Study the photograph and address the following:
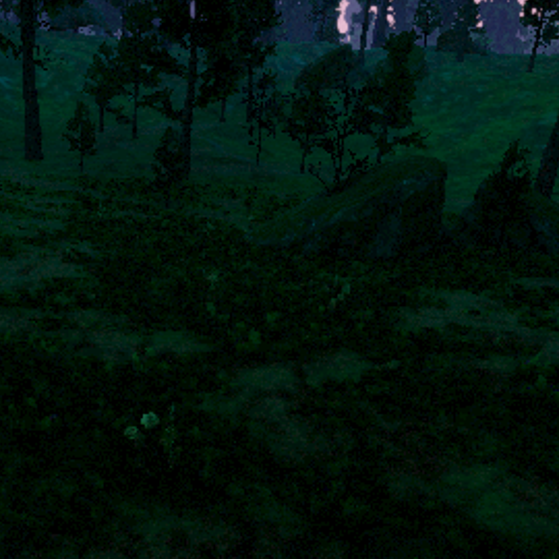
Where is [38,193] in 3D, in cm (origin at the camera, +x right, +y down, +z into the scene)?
(-1136, -385, 3149)

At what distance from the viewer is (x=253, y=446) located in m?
7.55

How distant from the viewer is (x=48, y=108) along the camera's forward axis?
6067cm

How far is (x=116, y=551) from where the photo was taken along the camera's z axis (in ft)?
17.4

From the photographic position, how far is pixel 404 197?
22630 mm

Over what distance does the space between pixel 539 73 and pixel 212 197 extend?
46.5 m

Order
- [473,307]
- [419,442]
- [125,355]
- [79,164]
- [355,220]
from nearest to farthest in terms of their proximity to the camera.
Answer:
[419,442], [125,355], [473,307], [355,220], [79,164]

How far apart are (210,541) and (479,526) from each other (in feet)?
8.87

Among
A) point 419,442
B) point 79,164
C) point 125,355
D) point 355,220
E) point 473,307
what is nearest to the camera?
point 419,442

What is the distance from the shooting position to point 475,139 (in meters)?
57.1

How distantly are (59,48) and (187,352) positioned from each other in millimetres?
71807

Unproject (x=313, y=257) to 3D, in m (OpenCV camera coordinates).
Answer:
(1.01, -0.53, 21.71)

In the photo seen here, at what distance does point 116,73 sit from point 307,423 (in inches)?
1807

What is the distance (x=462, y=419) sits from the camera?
8.96m

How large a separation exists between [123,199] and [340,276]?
18.7 m

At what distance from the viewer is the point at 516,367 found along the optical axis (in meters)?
11.4

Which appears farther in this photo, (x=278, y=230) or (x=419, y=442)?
(x=278, y=230)

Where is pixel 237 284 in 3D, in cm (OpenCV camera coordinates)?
(-111, 22, 1698)

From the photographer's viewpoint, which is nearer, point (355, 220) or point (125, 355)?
point (125, 355)

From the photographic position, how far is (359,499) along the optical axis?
638 cm

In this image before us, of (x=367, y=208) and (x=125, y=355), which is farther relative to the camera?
(x=367, y=208)

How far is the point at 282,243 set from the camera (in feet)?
74.7

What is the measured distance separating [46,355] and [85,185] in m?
27.7
